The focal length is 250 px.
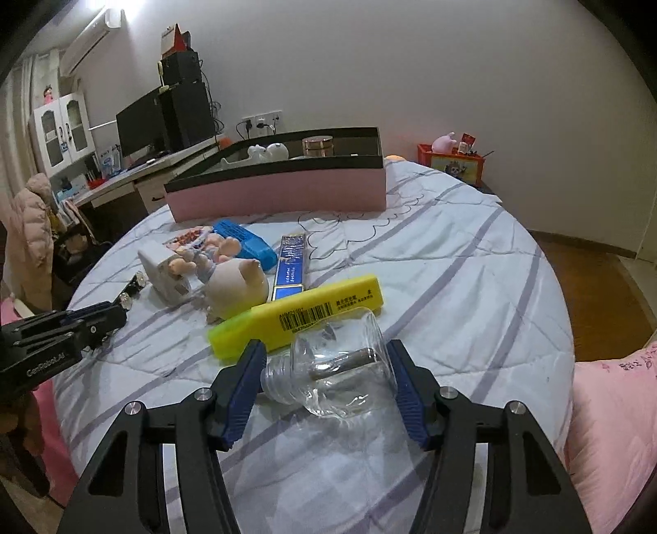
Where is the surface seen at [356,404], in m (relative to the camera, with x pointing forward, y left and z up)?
(0.098, -0.014, -0.052)

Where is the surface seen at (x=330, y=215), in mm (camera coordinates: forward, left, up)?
(244, -7, 65)

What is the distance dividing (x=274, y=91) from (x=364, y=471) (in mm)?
1494

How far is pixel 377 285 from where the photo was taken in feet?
0.469

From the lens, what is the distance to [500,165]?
1.098m

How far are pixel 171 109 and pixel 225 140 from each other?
15.16 inches

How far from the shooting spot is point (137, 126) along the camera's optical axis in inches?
41.59

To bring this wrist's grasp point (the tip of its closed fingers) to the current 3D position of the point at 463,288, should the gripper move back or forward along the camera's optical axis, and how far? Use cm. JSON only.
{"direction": "forward", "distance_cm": 1.9}

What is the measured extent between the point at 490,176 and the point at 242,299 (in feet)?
5.190

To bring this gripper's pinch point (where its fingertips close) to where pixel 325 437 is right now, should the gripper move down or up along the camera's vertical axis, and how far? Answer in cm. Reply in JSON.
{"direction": "down", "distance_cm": 3.0}

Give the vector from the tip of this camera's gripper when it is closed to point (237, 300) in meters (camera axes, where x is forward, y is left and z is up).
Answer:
(0.007, 0.049, 0.026)

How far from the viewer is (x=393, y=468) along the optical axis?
0.258ft

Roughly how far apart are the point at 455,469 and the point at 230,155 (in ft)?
1.670

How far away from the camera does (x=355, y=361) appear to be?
102 millimetres

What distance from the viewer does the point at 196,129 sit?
40.71 inches

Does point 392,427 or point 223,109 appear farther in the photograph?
point 223,109

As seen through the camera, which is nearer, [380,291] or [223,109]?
[380,291]

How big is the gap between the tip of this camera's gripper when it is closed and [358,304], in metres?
0.032

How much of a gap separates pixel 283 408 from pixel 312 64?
1431mm

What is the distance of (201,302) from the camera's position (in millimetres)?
171

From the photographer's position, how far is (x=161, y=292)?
6.94 inches

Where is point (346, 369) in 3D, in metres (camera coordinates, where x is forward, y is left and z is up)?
(0.101, -0.010, -0.036)

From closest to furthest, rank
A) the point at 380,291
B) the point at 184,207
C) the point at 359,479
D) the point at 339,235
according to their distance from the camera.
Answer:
the point at 359,479 → the point at 380,291 → the point at 339,235 → the point at 184,207

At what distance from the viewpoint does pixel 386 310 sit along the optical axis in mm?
145

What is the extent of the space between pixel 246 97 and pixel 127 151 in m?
0.924

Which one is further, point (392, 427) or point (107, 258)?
point (107, 258)

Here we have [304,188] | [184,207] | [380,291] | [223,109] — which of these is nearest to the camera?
[380,291]
